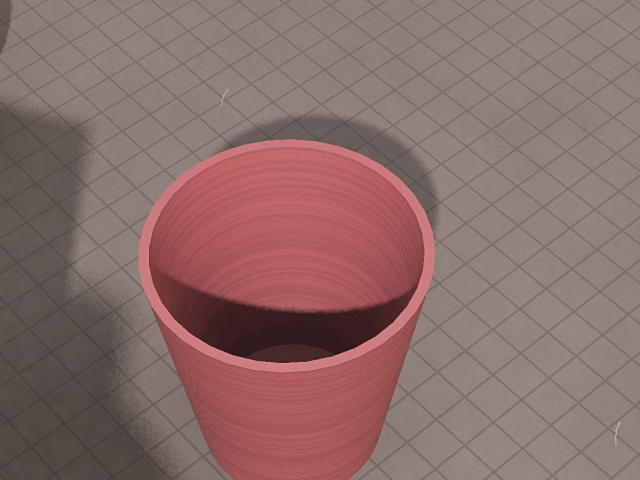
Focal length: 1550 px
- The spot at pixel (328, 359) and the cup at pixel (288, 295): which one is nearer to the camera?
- The spot at pixel (328, 359).
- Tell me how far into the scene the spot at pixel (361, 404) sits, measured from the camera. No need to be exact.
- 45 cm.
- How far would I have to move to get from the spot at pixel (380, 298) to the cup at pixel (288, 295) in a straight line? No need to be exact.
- 4 cm.
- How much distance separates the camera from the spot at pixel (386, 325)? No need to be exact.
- 49 cm.
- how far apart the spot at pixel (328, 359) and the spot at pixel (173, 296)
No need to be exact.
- 7 cm.
